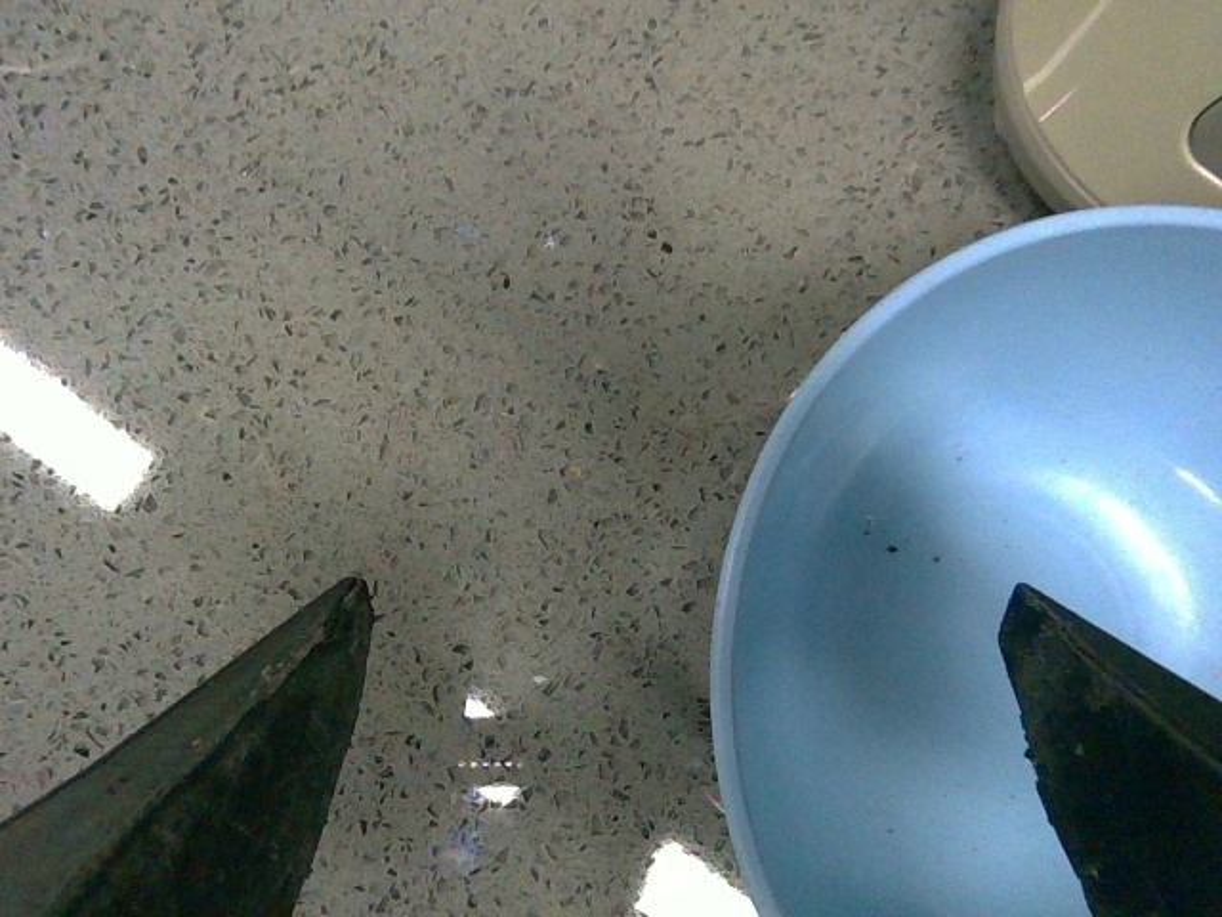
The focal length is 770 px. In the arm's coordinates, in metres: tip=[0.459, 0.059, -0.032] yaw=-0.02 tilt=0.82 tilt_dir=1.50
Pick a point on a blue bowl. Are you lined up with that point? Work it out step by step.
Blue bowl: pixel (1012, 425)
Where the gripper would land if lowered straight down: (687, 607)
Offset right in the image ≈ 0.069 m
Offset up in the image ≈ 0.040 m
Image right, in the arm's axes = (cos(yaw), sin(yaw)) = (cos(-0.02), sin(-0.02)) = (1.000, -0.020)
Image up, in the arm's axes = (-sin(yaw), cos(yaw)) = (0.020, 1.000)
Move = offset right × image right + offset up × image up = 0.069 × (1.000, -0.020) + 0.040 × (0.020, 1.000) = (0.070, 0.039) m
Goal = tip + move = (0.459, 0.059) + (0.070, 0.039) = (0.529, 0.098) m
Length of the move = √(0.070² + 0.039²) = 0.080 m
Lined up (within 0.02 m)? 0.080 ≥ 0.02, so no
